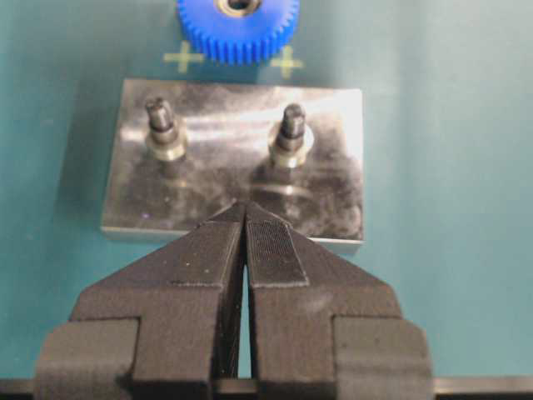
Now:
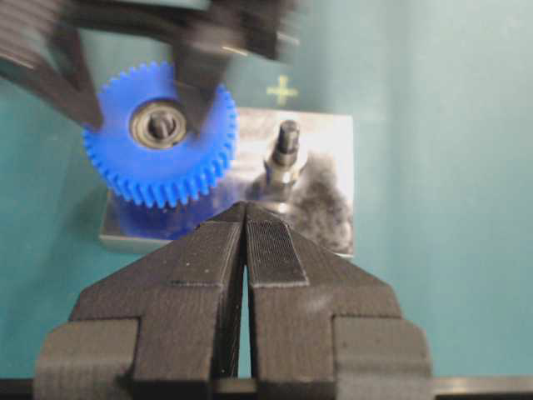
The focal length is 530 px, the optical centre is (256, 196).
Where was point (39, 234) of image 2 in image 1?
[38, 223]
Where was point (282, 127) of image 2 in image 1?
[286, 113]
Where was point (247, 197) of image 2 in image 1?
[252, 181]
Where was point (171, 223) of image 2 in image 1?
[174, 212]
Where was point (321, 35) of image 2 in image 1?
[328, 0]
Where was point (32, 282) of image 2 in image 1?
[33, 273]
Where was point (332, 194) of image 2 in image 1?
[341, 176]
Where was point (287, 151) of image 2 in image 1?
[292, 136]
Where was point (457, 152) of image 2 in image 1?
[473, 126]
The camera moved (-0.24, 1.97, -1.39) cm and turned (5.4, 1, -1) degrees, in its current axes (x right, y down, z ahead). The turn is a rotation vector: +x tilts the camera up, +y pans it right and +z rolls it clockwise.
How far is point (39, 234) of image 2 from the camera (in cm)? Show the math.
Same point in image 1: (38, 223)
Lens distortion: small
Without the rotation = (38, 223) rotated by (-5.4, -1, 1) degrees = (24, 270)
Disparity in y = 270 − 234 = 36 px
Pixels from centre = 270 − 196 = 74 px
Depth = (focal length × move down − pixels from centre × move ahead) / disparity = (530 × 1.97 − 74 × (-1.39)) / 36 = (1044.1 − (-102.86)) / 36 = 1146.96 / 36 = 31.9 cm
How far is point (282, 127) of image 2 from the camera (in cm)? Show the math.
Same point in image 1: (286, 113)
Lens distortion: small
Without the rotation = (286, 113) rotated by (-5.4, -1, 1) degrees = (277, 164)
Disparity in y = 164 − 127 = 37 px
Pixels from centre = 164 − 196 = -32 px
Depth = (focal length × move down − pixels from centre × move ahead) / disparity = (530 × 1.97 − (-32) × (-1.39)) / 37 = (1044.1 − 44.48) / 37 = 999.62 / 37 = 27.0 cm
